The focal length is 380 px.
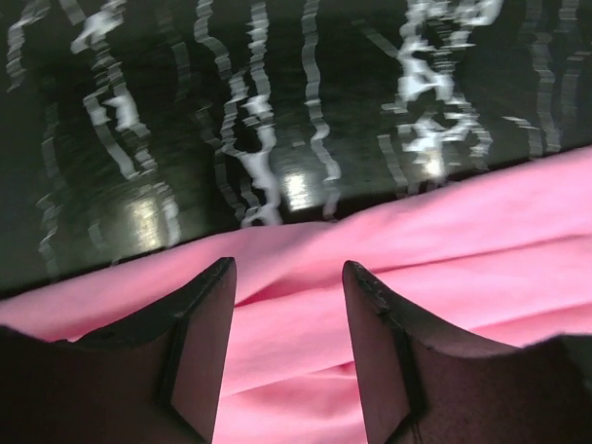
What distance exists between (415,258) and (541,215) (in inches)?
3.35

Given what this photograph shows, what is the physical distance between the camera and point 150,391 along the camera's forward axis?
0.211 feet

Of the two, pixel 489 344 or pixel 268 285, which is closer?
pixel 489 344

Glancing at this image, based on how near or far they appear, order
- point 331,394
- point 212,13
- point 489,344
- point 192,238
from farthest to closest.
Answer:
point 331,394, point 192,238, point 212,13, point 489,344

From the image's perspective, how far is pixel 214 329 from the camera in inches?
4.42

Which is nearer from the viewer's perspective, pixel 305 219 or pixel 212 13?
pixel 212 13

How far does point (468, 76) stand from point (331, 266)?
0.132 meters

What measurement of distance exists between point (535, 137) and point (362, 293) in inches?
7.35

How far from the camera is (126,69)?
17.9cm

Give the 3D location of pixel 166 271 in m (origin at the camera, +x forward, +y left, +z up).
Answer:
(0.199, 0.068, -0.026)

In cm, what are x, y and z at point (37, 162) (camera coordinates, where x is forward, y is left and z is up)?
(18.1, 12.5, 2.9)

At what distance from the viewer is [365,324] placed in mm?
110

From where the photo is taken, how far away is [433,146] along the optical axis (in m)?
0.218

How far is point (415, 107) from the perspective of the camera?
0.211 m

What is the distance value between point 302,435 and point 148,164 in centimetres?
18.6

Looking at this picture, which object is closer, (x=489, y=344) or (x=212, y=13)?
(x=489, y=344)

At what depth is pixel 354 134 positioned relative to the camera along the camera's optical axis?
0.208m

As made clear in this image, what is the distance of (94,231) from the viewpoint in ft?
0.636

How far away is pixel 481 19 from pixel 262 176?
14.8cm

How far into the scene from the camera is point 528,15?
21.1 cm

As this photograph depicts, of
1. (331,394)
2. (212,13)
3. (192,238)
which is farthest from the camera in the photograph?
(331,394)

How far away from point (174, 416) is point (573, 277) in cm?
25.4

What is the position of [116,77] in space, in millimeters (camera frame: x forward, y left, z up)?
(179, 86, 69)
